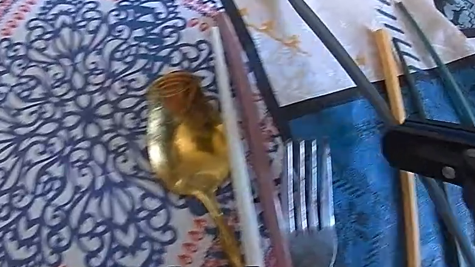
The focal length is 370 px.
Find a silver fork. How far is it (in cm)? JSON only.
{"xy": [310, 219], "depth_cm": 15.3}
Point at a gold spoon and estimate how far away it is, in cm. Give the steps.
Position in the image: (185, 132)
Edge pixels: (159, 178), (230, 169)
Apparent span = √((230 − 159)² + (178 − 169)²) = 72 px
Physical span ≈ 2.7 cm
Distance from the camera = focal length × physical span / apparent span = 370 × 2.7 / 72 = 13.9 cm
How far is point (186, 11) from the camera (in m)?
0.164
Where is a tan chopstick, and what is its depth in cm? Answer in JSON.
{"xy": [381, 39], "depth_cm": 18.4}
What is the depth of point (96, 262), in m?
0.134
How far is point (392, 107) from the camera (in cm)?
17.7
